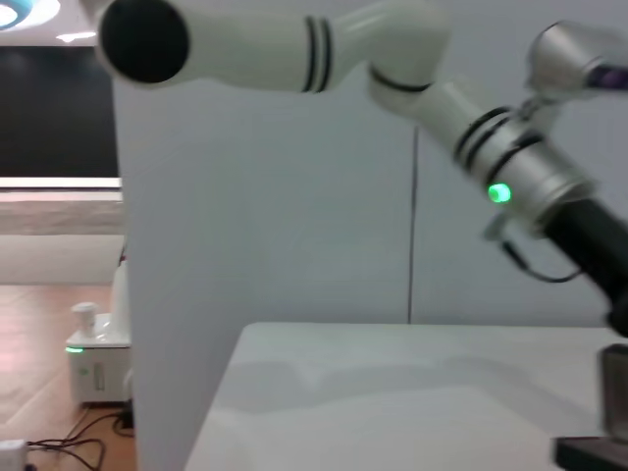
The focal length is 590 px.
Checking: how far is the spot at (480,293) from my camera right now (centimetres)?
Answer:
82.6 cm
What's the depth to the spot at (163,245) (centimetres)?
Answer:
79.8 cm
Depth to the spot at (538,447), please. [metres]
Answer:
0.510 m
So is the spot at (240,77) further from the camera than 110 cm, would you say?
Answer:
No
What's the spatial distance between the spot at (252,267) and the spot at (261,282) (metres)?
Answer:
0.024 m
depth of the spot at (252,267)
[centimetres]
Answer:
81.3 cm
